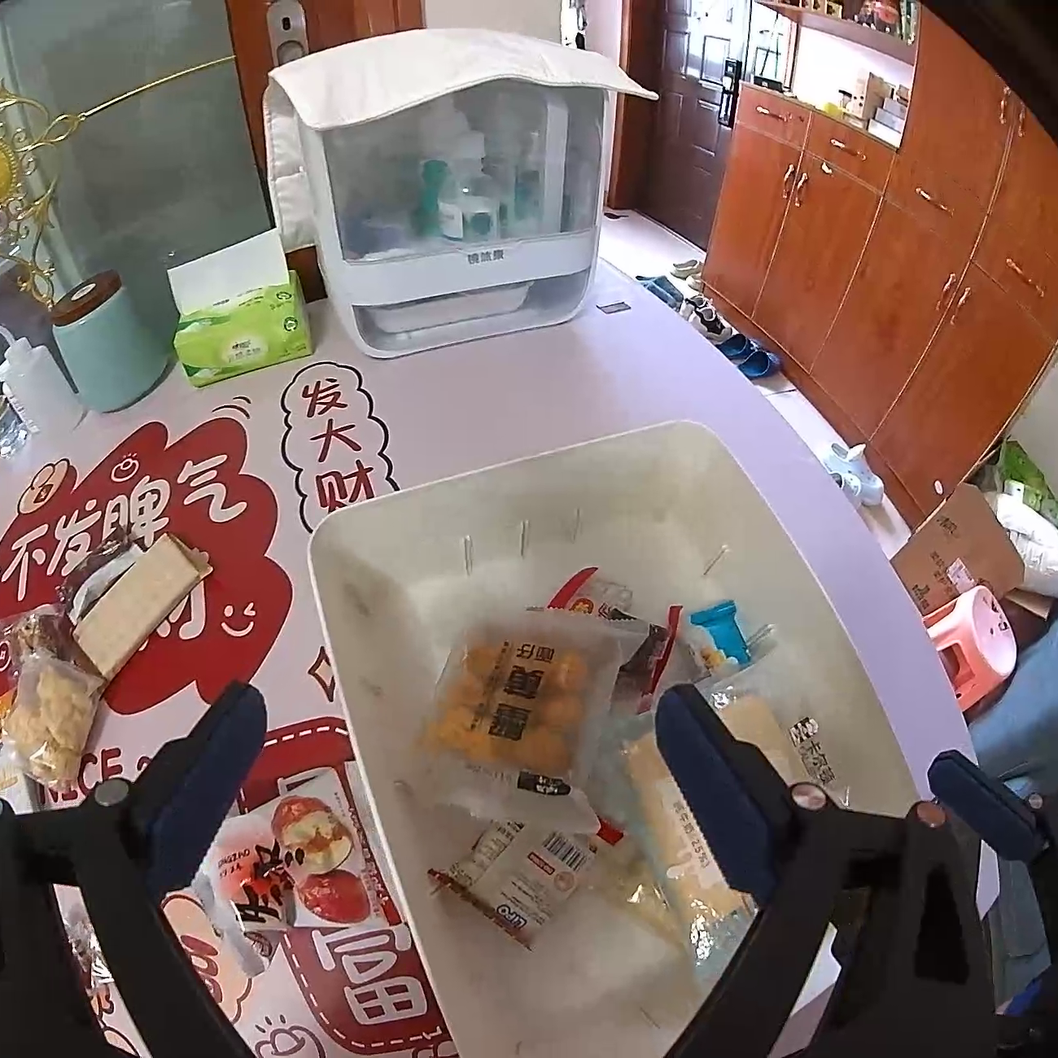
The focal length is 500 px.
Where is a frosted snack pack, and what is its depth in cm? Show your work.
Location: (523, 692)
Endpoints: (434, 702), (602, 727)
Apparent size = sqrt((602 - 434)^2 + (727 - 702)^2) = 170 px
Physical size ≈ 8.4 cm
Depth = focal length * physical size / apparent size = 500 * 8.4 / 170 = 24.7 cm
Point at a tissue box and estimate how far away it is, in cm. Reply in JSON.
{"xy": [256, 328], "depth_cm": 41.6}
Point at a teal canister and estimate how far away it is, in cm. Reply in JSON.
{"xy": [116, 361], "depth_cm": 40.3}
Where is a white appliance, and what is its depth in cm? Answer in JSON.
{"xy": [438, 163], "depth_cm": 30.8}
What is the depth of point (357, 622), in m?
0.276
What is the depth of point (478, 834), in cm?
22.9
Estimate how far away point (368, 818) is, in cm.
23.6
